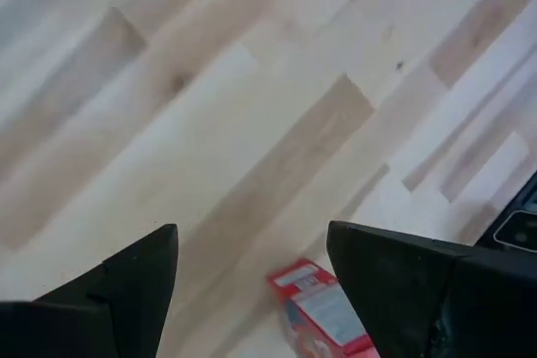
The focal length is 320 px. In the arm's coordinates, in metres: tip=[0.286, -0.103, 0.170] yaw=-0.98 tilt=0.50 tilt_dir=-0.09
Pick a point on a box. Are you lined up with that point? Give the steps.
Box: at (324, 331)
Going straight down, the gripper lands at: (169, 211)
Gap right in the picture ≈ 0.091 m
Gap up in the picture ≈ -0.080 m
Picture right, in the arm's axes = (cos(yaw), sin(yaw)) = (cos(-0.98), sin(-0.98)) = (0.557, -0.830)
Picture up, in the arm's axes = (-sin(yaw), cos(yaw)) = (0.830, 0.557)
Move = gap right · picture right + gap up · picture up = 0.091 · (0.557, -0.830) + (-0.080) · (0.830, 0.557) = (-0.016, -0.120) m
New position = tip + move = (0.286, -0.103) + (-0.016, -0.120) = (0.270, -0.223) m
Distance to move = √((-0.016)² + (-0.120)²) = 0.121 m
Lined up (within 0.02 m)? 0.121 ≥ 0.02, so no
